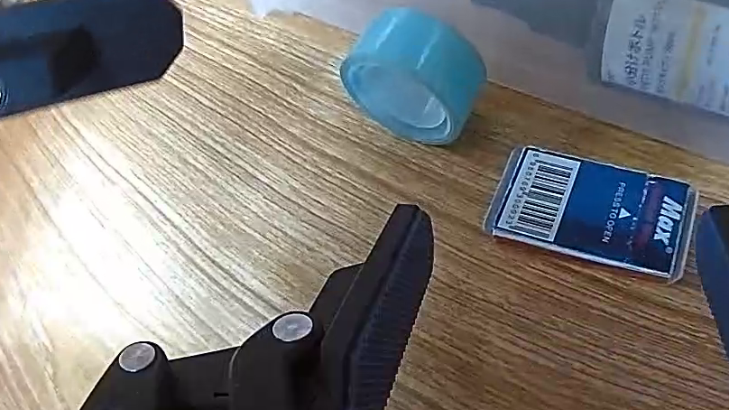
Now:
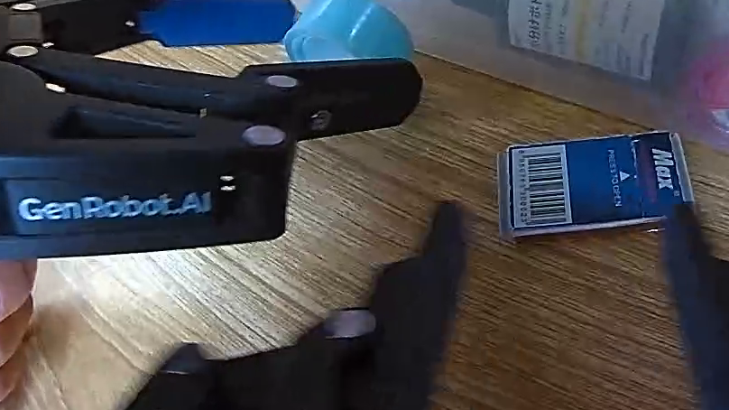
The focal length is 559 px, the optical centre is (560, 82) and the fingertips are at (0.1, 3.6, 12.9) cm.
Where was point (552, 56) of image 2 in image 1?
[648, 94]
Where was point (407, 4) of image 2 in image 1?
[477, 29]
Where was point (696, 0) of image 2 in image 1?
out of view
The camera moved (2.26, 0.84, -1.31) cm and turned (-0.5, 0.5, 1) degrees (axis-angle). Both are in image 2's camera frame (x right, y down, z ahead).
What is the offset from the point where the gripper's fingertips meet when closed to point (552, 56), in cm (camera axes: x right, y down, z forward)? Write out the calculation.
Same point in image 1: (648, 94)
Lens distortion: small
Corrected for the turn = (648, 94) rotated by (0.5, -0.5, -1) degrees = (643, 88)
Parallax in x = 643 - 552 = 91 px
Pixels from centre = 643 - 560 = 83 px
Depth = (focal length * move right - pixels from centre * move ahead) / parallax = (559 * 2.26 - 83 * (-1.31)) / 91 = (1263.34 - (-108.73)) / 91 = 1372.07 / 91 = 15.1 cm
Right of the camera = (x - centre x) * depth / focal length = (552 - 560) * 15.1 / 559 = -0.2 cm
Down from the camera = (y - centre y) * depth / focal length = (56 - 82) * 15.1 / 559 = -0.7 cm
From the fingertips = (right, down, depth) - fingertips = (-0.2, -0.7, 15.1) - (0.1, 3.6, 12.9) = (-0.3, -4.3, 2.2) cm
Between the fingers? no
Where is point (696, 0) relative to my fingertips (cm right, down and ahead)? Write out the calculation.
Same point in image 1: out of view, so can't triangulate
Estimated depth ≈ 11.6 cm
Right of the camera = (x - centre x) * depth / focal length = (696 - 560) * 11.6 / 559 = 2.8 cm
Down from the camera = (y - centre y) * depth / focal length = (0 - 82) * 11.6 / 559 = -1.7 cm
From the fingertips = (right, down, depth) - fingertips = (2.8, -1.7, 11.6) - (0.1, 3.6, 12.9) = (2.7, -5.3, -1.3) cm
Between the fingers? no
